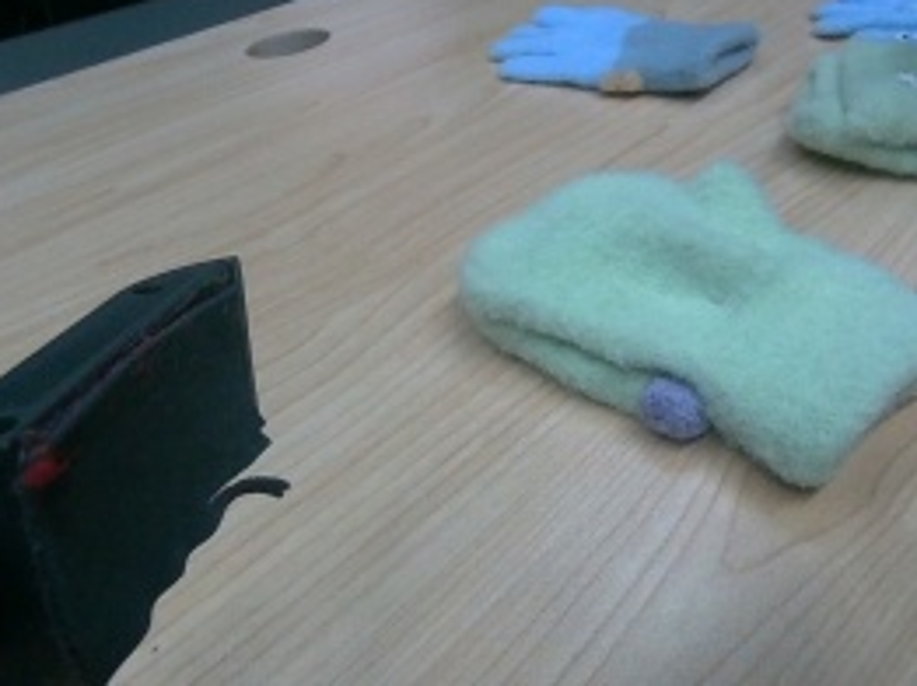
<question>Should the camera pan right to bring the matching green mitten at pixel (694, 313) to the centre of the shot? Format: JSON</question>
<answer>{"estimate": "yes"}</answer>
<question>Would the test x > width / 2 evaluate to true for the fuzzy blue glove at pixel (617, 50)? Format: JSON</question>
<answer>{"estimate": "yes"}</answer>
